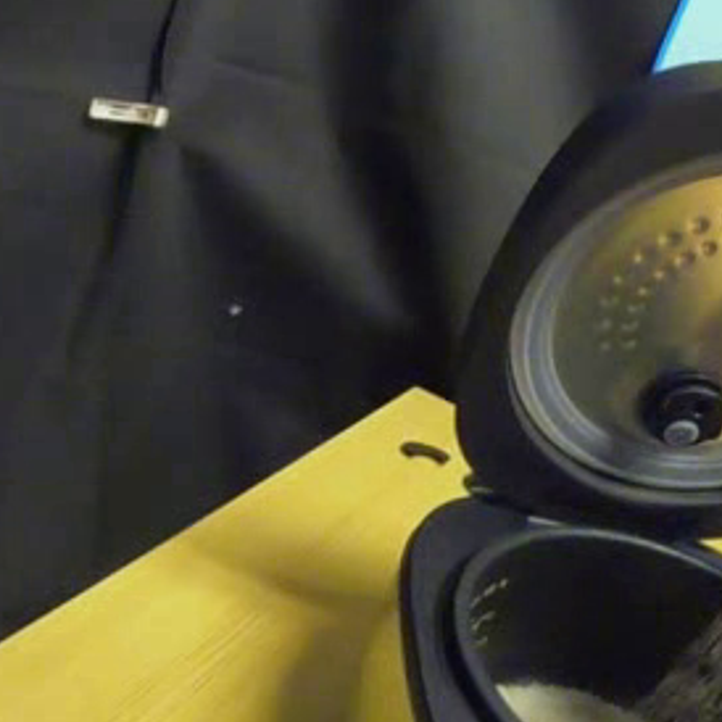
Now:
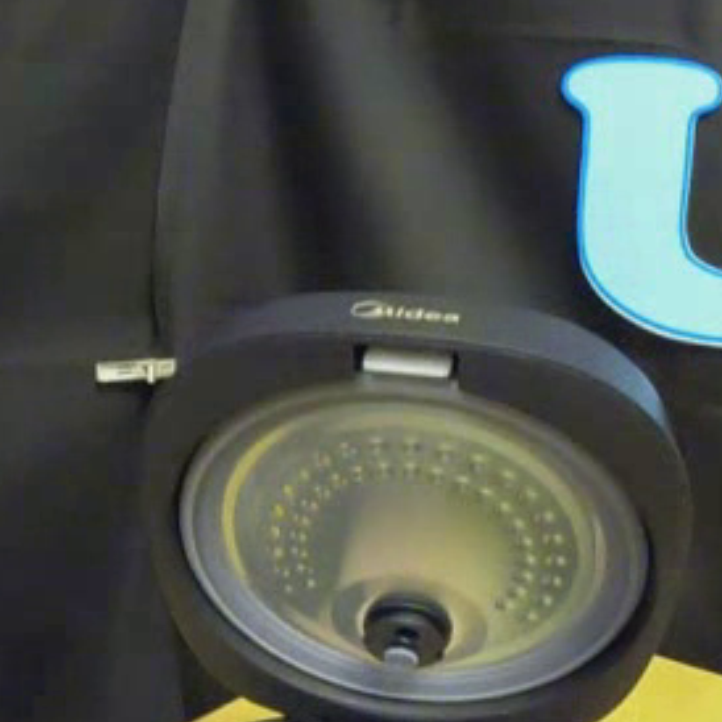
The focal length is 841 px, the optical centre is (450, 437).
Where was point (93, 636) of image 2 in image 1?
[4, 407]
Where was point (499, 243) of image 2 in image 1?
[564, 72]
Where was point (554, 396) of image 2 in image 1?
out of view
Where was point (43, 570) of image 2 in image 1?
out of view
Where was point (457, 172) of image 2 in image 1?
out of view
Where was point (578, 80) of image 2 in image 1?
out of view
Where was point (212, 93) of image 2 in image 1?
out of view
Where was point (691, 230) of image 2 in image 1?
out of view
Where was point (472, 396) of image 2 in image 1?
out of view
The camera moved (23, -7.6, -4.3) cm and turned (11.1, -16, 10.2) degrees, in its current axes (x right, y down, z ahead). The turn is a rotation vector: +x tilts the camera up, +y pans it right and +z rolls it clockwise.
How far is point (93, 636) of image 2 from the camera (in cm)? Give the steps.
Same point in image 1: (4, 407)
Lens distortion: too large to triangulate
Depth ≈ 99.5 cm
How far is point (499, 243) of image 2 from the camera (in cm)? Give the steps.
Same point in image 1: (564, 72)
Lens distortion: too large to triangulate
Depth ≈ 85.5 cm
